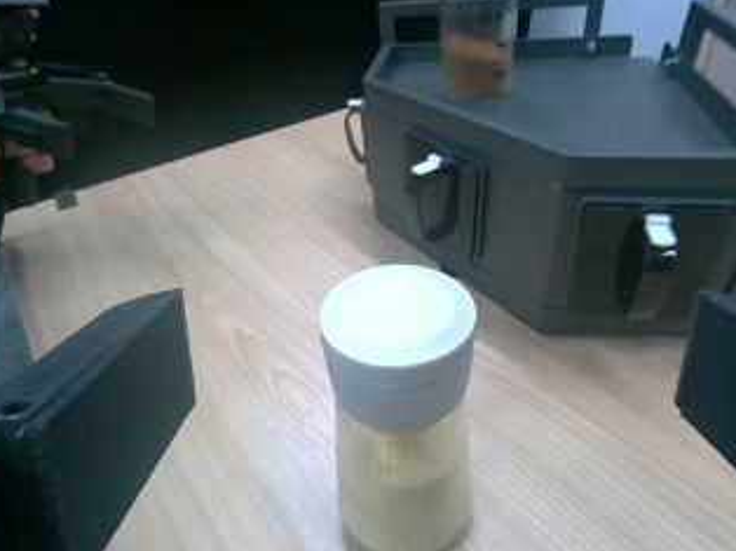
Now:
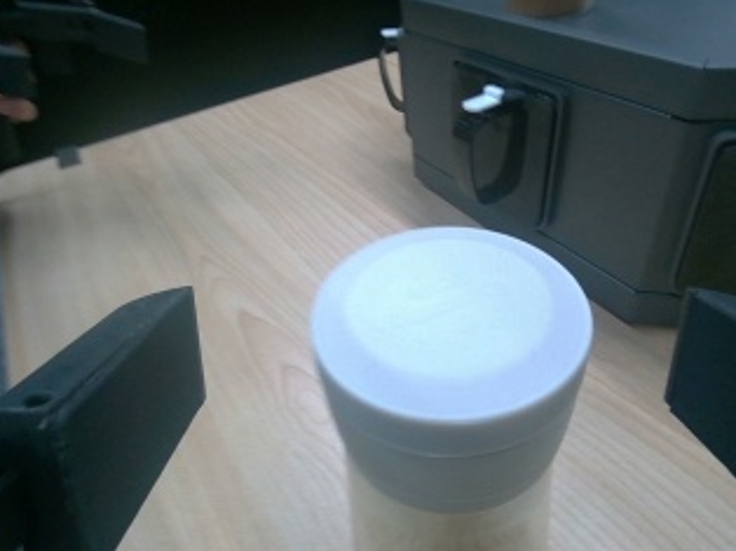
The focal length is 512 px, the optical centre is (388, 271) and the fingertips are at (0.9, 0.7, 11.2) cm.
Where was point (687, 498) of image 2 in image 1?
[574, 452]
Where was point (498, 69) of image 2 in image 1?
[437, 142]
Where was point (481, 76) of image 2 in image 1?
[425, 146]
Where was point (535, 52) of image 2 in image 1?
[466, 130]
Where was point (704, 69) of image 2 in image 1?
[567, 156]
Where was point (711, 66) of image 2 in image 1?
[572, 154]
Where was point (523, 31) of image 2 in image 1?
[453, 118]
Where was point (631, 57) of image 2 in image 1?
[528, 140]
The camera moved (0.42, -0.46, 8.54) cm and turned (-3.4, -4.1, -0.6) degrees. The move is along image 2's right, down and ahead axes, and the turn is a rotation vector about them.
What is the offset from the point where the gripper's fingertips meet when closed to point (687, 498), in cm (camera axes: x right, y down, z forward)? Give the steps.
In image 1: (574, 452)
Lens distortion: small
Corrected for the turn = (574, 452) rotated by (3.4, 4.1, 0.6) degrees = (611, 425)
Disparity in x = 611 - 687 = -76 px
Pixels from centre = 611 - 388 = 223 px
Depth = (focal length * move right - pixels from centre * move ahead) / disparity = (512 * 0.42 - 223 * 8.54) / (-76) = (215.04 - 1904.42) / (-76) = -1689.38 / (-76) = 22.2 cm
Right of the camera ~ 13.2 cm
Down from the camera ~ 9.9 cm
From the fingertips = (right, down, depth) - fingertips = (13.2, 9.9, 22.2) - (0.9, 0.7, 11.2) = (12.3, 9.2, 11.0) cm
Would closing now pinch that exact spot? no
